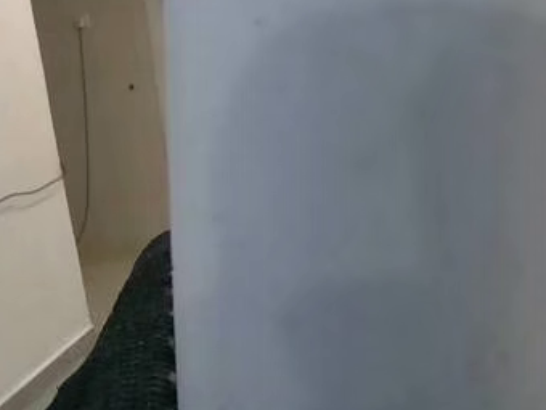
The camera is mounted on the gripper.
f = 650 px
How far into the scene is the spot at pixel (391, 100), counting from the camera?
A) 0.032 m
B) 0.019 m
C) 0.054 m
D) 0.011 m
C)
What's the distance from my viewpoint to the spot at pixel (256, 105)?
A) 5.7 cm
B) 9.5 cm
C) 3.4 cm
A)
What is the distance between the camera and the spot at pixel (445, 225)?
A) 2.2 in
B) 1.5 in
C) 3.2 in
A)
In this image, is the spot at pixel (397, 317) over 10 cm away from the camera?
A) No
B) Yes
A)
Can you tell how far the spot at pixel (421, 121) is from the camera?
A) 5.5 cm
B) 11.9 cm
A)
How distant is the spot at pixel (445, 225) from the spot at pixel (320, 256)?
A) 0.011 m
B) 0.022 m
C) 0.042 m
A)
